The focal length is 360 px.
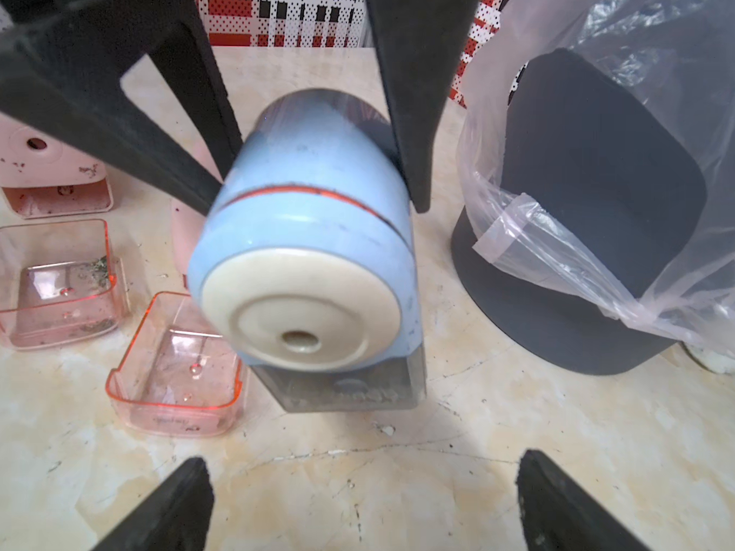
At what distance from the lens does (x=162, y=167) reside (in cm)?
9.3

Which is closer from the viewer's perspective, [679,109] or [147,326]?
[679,109]

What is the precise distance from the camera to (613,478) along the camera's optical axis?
9.21 inches

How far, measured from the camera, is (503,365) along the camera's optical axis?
271mm

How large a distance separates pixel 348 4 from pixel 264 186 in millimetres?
714

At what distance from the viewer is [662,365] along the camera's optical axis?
322mm

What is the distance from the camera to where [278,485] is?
17.7cm

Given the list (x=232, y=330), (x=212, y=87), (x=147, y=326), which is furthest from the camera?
(x=147, y=326)

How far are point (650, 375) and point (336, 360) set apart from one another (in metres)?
0.332

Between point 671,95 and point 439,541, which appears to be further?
point 439,541

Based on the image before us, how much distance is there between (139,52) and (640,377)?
0.379 m

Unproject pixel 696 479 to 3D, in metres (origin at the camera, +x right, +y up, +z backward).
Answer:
(0.225, -0.131, -0.252)

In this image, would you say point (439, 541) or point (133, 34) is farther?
point (439, 541)

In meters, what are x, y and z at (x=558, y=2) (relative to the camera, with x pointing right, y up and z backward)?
(0.075, 0.100, -0.144)

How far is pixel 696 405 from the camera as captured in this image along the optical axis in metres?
0.301

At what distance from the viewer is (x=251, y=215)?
3.08 inches

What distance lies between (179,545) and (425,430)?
0.525 ft

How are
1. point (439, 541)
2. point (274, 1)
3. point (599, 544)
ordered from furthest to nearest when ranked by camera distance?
point (274, 1) > point (439, 541) > point (599, 544)

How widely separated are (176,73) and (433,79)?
8.9 centimetres

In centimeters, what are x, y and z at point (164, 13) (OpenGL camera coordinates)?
(-5.7, 6.8, -10.0)

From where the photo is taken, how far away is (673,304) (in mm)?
184

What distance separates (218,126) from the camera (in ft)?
0.409

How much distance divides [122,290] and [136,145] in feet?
0.538
